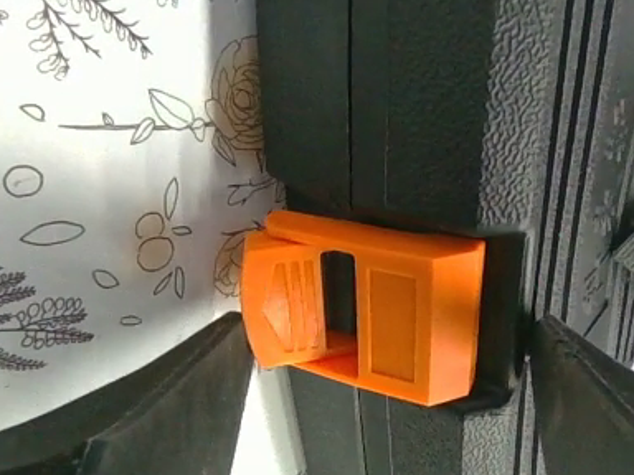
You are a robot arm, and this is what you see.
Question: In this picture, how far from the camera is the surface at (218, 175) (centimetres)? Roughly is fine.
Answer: 15 centimetres

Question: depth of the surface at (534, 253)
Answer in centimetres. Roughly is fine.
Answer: 13 centimetres

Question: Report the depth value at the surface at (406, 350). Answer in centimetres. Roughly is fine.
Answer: 13 centimetres

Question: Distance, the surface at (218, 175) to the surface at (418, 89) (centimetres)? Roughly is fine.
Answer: 5 centimetres

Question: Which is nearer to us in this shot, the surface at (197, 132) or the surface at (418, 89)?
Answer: the surface at (418, 89)

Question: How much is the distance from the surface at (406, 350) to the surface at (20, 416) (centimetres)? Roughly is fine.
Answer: 7 centimetres

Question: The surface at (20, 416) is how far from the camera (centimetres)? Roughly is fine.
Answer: 13 centimetres

